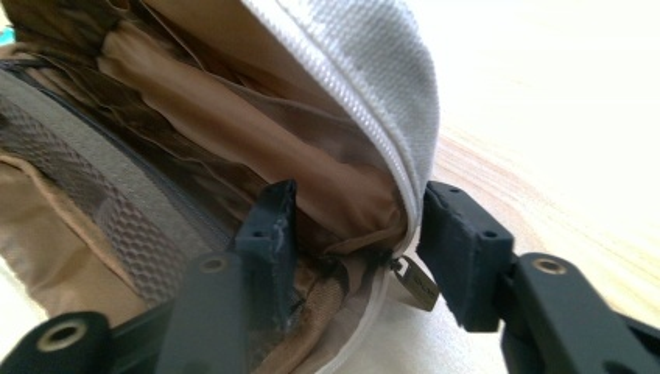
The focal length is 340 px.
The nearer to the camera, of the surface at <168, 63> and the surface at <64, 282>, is the surface at <64, 282>.
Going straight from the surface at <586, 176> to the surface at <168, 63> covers 20.9 cm.
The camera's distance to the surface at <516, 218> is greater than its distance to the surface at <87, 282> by 3.5 cm.
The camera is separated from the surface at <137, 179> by 9.6 cm.
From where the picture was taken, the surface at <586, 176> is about 16.1 cm away.
